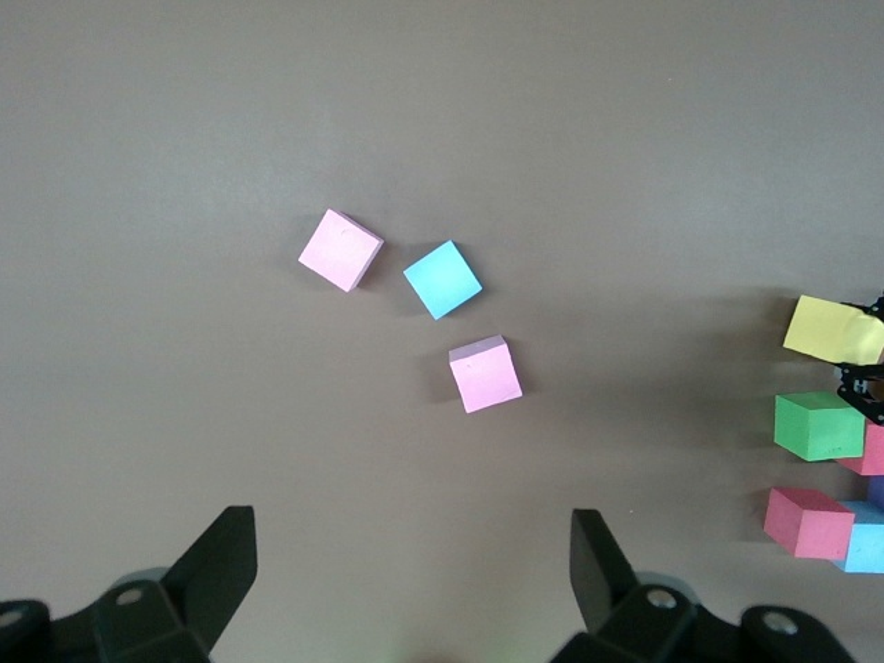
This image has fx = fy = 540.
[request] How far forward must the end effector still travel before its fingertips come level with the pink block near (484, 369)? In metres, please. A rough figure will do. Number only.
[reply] 0.40
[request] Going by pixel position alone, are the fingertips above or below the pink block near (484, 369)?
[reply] below
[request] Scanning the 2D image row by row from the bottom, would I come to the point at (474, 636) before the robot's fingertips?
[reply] yes
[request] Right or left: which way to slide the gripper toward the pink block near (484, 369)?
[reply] right
